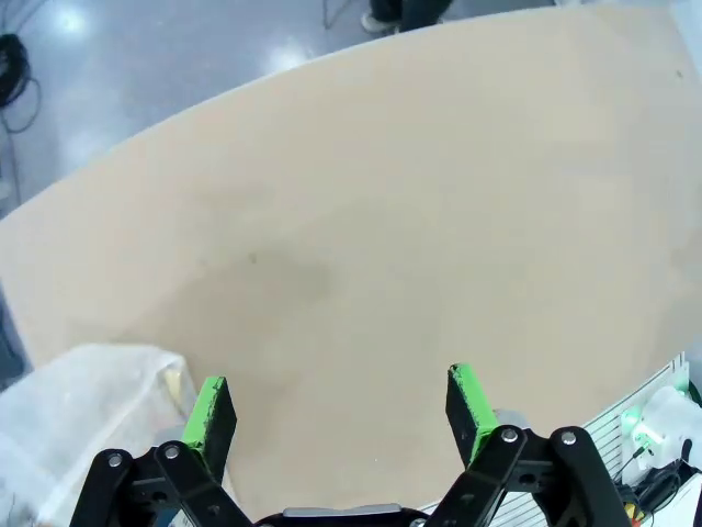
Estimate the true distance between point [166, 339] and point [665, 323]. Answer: 28.8 inches.
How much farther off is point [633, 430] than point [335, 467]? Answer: 8.0 inches.
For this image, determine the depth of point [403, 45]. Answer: 16.6 inches.
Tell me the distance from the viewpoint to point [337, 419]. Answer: 18.4 inches.
